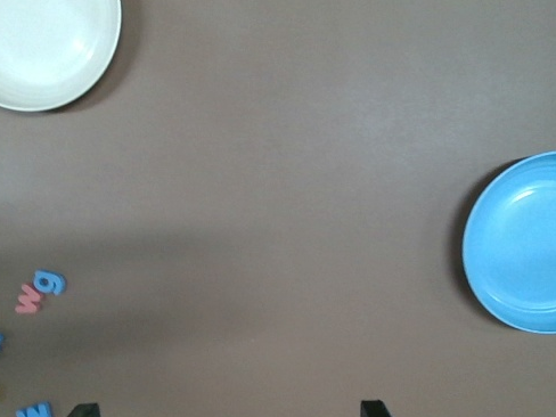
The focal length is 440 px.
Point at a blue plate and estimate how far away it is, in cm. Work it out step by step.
Location: (544, 235)
Opposite edges: (542, 154), (542, 332)
Size in the image = 332 - 154 = 178 px
Physical size: about 19.3 cm
Distance from the camera = focal length * physical size / size in the image = 440 * 19.3 / 178 = 47.7 cm
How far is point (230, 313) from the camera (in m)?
0.510
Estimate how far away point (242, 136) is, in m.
0.481
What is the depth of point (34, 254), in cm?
50.6
